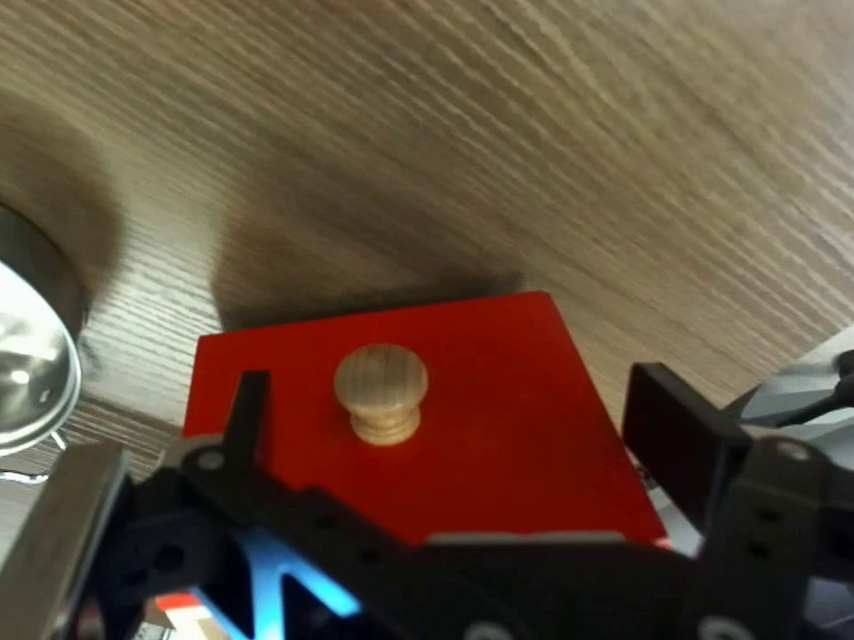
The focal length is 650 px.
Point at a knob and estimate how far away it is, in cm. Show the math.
Position in the image: (381, 388)
Edges: (380, 343), (380, 446)
Apparent span = 446 - 343 = 103 px
Actual span: about 2.7 cm
Depth = focal length * actual span / apparent span = 650 * 2.7 / 103 = 17.0 cm
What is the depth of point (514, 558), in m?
0.092
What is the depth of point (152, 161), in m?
0.192
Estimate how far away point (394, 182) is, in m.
0.198
